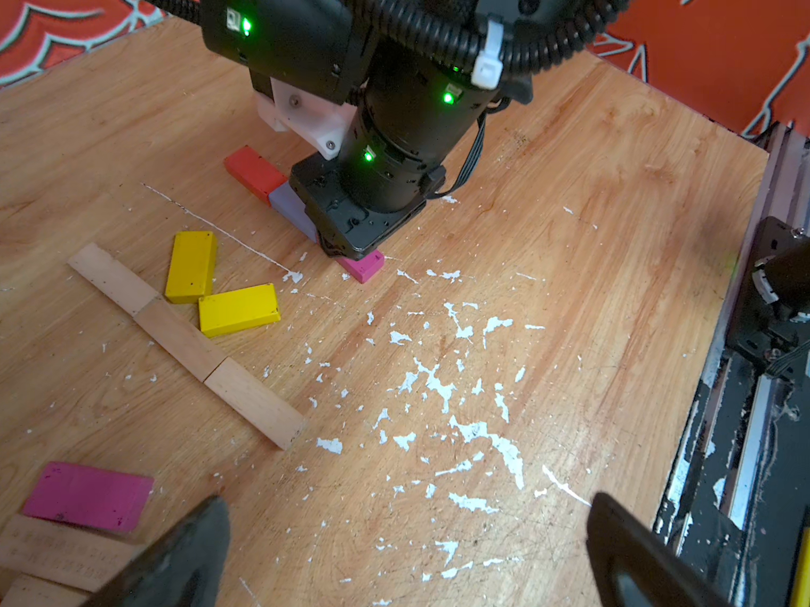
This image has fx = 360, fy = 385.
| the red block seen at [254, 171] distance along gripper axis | 30.7 cm |
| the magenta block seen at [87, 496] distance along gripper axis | 8.8 cm |
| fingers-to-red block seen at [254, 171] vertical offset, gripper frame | Up by 4.2 cm |
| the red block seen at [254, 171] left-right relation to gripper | Left |
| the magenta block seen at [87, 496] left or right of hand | Left |
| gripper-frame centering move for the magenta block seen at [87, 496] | Left by 20.1 cm and down by 11.1 cm |
